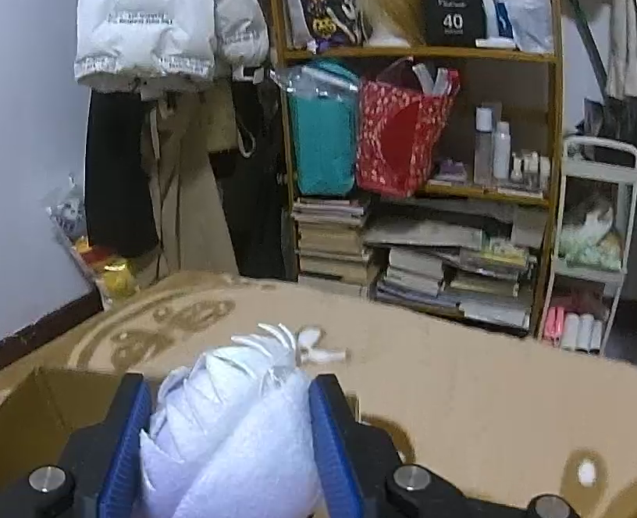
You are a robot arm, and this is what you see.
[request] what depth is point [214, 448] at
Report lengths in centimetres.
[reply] About 10.0 cm from the camera.
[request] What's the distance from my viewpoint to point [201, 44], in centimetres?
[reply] Somewhere near 90.2 cm.
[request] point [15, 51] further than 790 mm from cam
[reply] yes
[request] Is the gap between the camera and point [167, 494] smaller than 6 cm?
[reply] no
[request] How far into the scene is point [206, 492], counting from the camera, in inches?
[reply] It's 3.7 in away.
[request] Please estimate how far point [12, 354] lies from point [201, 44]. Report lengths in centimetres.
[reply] approx 100.8 cm
